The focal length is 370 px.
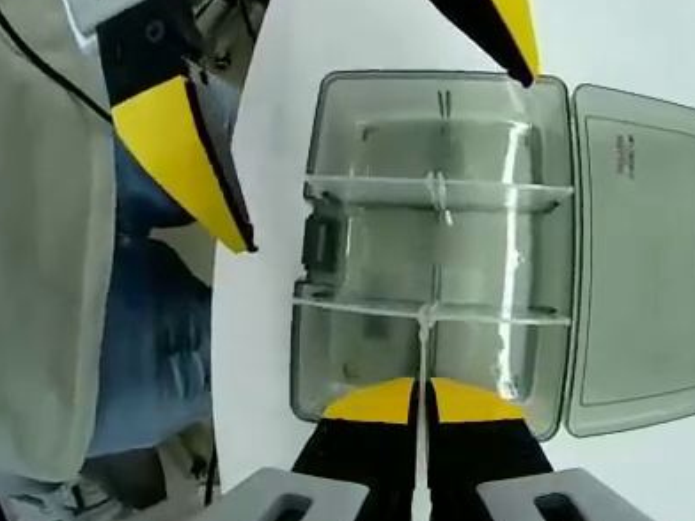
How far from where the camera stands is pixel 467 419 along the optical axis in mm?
82

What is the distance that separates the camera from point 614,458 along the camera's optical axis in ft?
0.50

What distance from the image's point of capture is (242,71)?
1103mm

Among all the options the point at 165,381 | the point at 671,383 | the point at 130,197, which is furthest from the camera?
the point at 165,381

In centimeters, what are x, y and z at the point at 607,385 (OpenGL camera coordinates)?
(12.1, -6.6, -14.2)

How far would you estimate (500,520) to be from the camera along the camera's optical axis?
0.159ft

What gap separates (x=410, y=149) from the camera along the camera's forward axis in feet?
0.65

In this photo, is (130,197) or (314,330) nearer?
(314,330)

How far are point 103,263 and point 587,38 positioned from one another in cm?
34.4

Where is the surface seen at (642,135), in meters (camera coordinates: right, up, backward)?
(0.149, 0.060, -0.139)

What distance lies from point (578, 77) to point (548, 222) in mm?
99

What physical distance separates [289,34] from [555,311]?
241mm

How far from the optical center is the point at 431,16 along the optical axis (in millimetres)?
200

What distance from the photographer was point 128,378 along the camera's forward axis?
0.877 ft

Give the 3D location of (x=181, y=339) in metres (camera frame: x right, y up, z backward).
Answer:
(-0.163, -0.079, -0.335)

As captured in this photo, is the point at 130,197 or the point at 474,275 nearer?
the point at 474,275

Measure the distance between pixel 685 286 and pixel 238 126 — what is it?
0.28 metres

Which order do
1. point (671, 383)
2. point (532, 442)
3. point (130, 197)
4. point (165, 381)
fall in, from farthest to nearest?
point (165, 381), point (130, 197), point (671, 383), point (532, 442)

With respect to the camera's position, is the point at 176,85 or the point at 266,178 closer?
the point at 176,85

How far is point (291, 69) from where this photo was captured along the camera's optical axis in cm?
22.4

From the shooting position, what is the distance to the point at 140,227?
0.31 m

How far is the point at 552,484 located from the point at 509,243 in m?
0.14

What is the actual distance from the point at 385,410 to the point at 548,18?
0.24m
